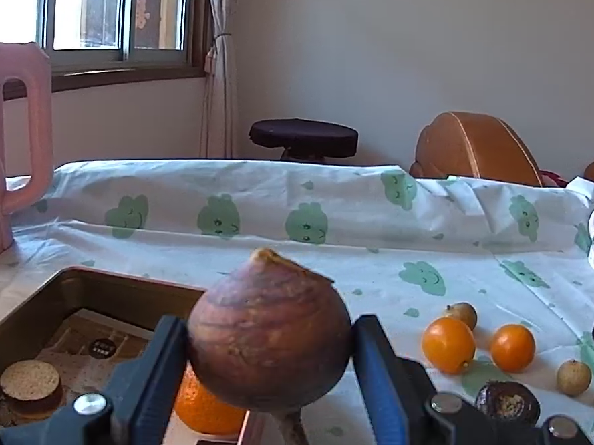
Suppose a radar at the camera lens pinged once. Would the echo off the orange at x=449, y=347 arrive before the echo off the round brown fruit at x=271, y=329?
No.
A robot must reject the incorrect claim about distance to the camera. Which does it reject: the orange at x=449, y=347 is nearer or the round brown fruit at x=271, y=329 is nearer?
The orange is nearer.
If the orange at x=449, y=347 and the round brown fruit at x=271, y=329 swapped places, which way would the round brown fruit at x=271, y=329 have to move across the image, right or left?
Right.
